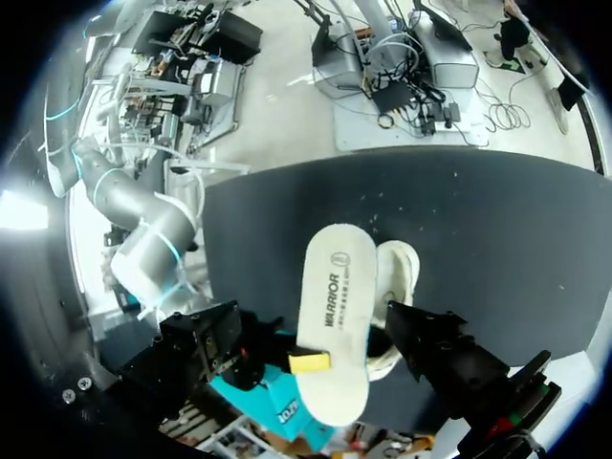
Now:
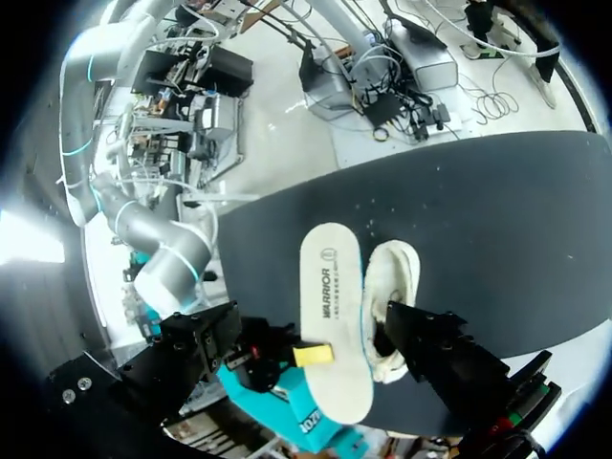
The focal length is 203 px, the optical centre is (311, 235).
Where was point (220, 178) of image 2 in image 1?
[211, 144]
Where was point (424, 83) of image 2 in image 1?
[440, 79]
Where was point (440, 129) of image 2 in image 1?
[448, 127]
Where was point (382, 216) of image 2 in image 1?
[387, 213]
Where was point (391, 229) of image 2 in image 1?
[395, 227]
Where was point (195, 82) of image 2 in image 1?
[199, 46]
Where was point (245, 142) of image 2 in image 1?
[242, 110]
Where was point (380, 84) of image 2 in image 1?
[393, 71]
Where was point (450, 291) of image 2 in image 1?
[446, 300]
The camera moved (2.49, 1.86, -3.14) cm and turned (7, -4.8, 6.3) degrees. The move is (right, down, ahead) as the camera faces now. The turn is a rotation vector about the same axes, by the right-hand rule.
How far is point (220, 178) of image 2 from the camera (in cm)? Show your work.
Match in image 1: (211, 144)
Lens distortion: too large to triangulate
Estimated depth ~ 197.0 cm
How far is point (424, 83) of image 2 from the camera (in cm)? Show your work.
Match in image 1: (440, 79)
Lens distortion: too large to triangulate
Estimated depth ~ 63.7 cm
